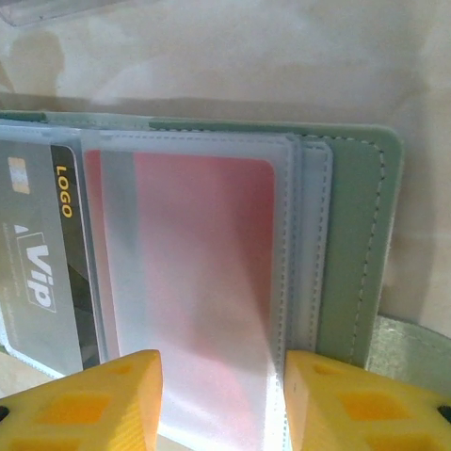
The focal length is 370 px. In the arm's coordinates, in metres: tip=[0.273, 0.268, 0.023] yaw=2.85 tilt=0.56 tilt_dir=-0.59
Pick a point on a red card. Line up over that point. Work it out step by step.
Red card: pixel (193, 272)
Going straight down, the gripper lands at: (227, 365)
Error right in the image ≈ -0.008 m
Error up in the image ≈ 0.025 m
Image right, in the arm's axes = (cos(yaw), sin(yaw)) = (cos(2.85), sin(2.85)) = (-0.958, 0.287)
Image up, in the arm's axes = (-sin(yaw), cos(yaw)) = (-0.287, -0.958)
Move = error right × image right + error up × image up = -0.008 × (-0.958, 0.287) + 0.025 × (-0.287, -0.958) = (0.000, -0.026) m
Target = tip + move = (0.273, 0.268) + (0.000, -0.026) = (0.273, 0.242) m
Length of the move = √(0.000² + (-0.026)²) = 0.026 m
Lined up to begin with (within 0.02 m)? 0.026 ≥ 0.02, so no
